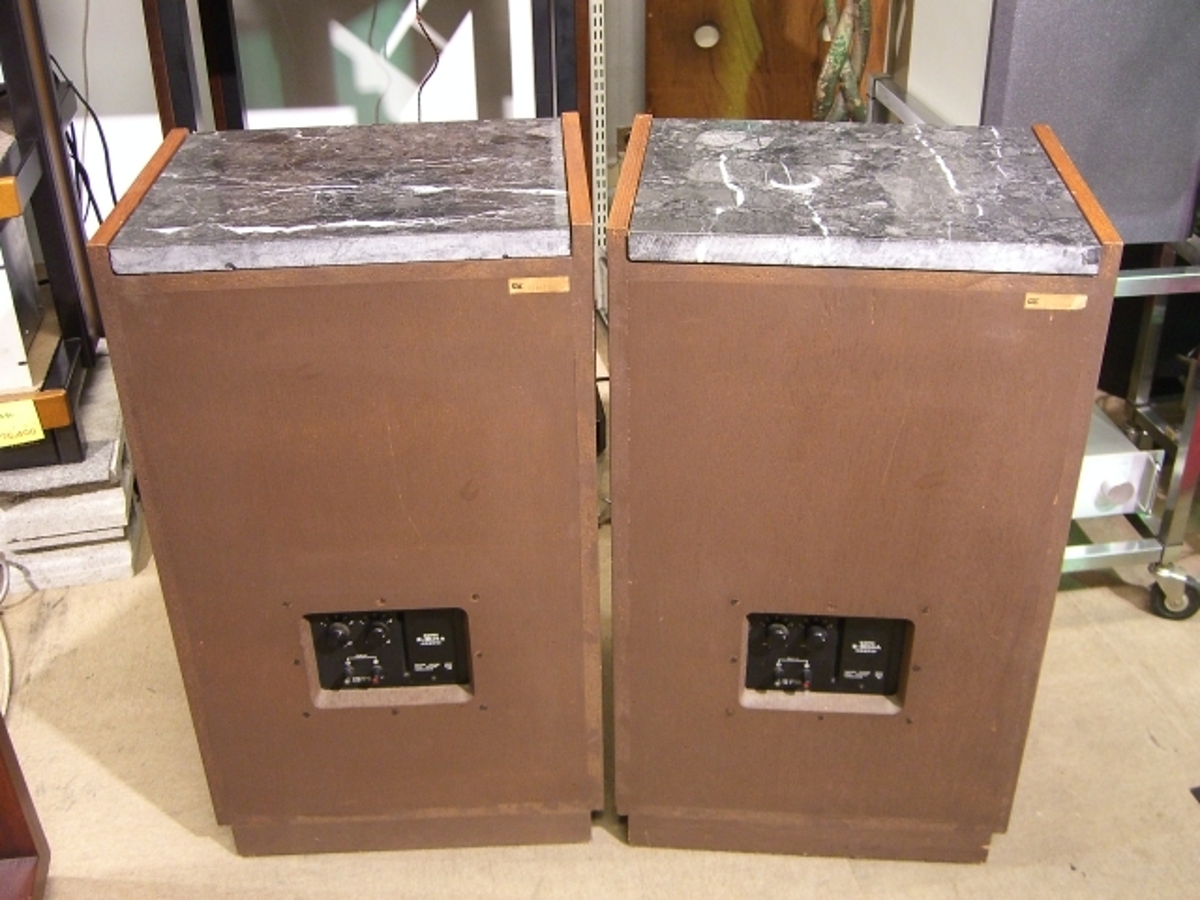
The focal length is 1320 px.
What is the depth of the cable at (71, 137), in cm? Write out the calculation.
Opposite edges: (53, 55), (102, 221)
True span ≈ 31.8 cm
Span in the image = sqrt((102 - 53)^2 + (221 - 55)^2) = 173 px
Depth = focal length * true span / span in the image = 1320 * 31.8 / 173 = 242.6 cm
